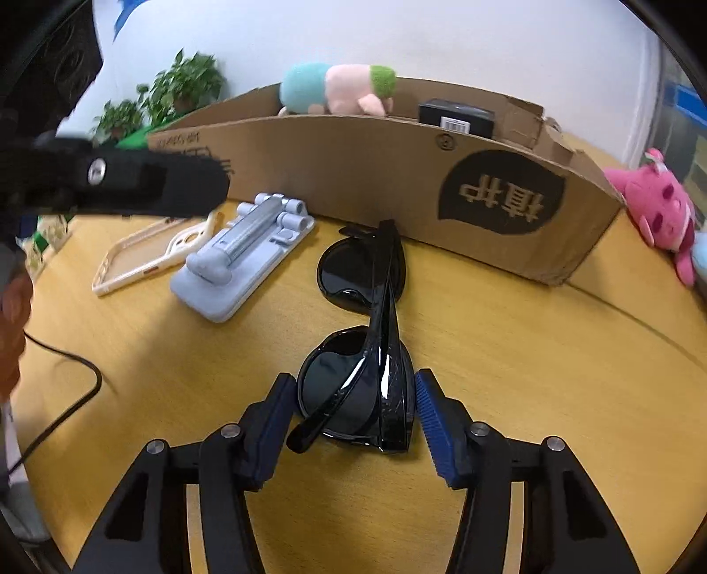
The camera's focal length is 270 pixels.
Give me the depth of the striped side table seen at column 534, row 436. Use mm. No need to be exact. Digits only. No striped side table visible.
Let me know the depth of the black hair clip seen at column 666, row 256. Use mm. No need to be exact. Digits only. Black hair clip not visible.
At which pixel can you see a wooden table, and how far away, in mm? column 529, row 375, 125 mm
